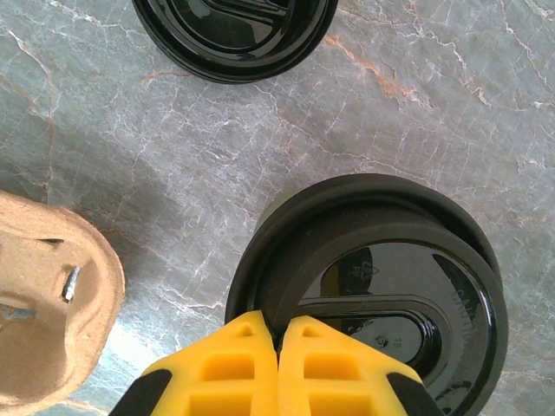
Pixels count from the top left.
real distance the surface at (199, 256) to the surface at (336, 62) (cm): 14
real distance the surface at (166, 123) to the surface at (468, 13) (cm): 19
real distance the surface at (50, 153) to the surface at (306, 345) (cm): 17
the surface at (306, 345) depth (cm): 7
farther from viewpoint the surface at (50, 153) vs the surface at (468, 13): surface at (468, 13)
the surface at (207, 258) distance from viewpoint (cm): 21
the surface at (336, 62) depth (from camera) (cm): 20
